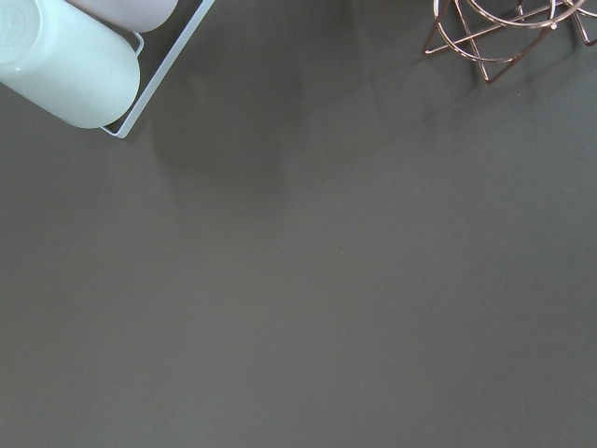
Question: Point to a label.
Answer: Not in view.

